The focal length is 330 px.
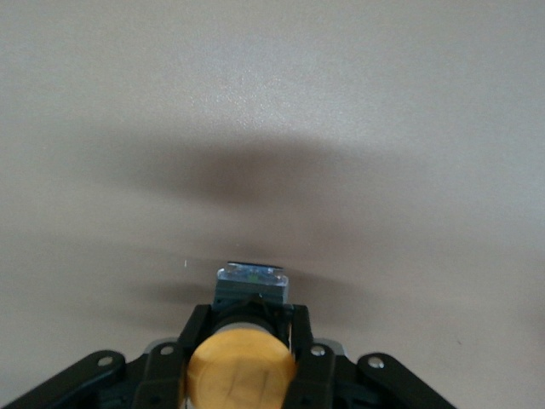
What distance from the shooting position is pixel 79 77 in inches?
6.58

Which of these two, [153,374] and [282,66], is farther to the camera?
[282,66]

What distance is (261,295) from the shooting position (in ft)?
0.51

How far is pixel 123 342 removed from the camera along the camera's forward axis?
19.8cm

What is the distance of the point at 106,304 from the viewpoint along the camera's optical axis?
19.2 centimetres

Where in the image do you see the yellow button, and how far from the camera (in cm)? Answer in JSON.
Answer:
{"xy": [240, 371], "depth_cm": 10.7}

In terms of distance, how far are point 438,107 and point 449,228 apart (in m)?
0.07

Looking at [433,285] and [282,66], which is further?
[433,285]

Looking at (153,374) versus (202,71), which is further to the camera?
(202,71)

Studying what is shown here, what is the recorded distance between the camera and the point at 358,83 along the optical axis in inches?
6.69

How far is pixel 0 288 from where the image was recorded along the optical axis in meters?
0.19

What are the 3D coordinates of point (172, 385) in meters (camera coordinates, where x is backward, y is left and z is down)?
(-0.092, 0.029, 0.051)

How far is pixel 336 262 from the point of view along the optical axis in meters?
0.19

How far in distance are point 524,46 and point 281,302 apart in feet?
0.58

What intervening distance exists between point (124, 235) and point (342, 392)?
0.14m

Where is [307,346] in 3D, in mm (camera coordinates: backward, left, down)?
(-120, -12, 51)

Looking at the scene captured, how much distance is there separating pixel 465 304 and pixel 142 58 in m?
0.23

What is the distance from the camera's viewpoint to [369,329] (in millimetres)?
198
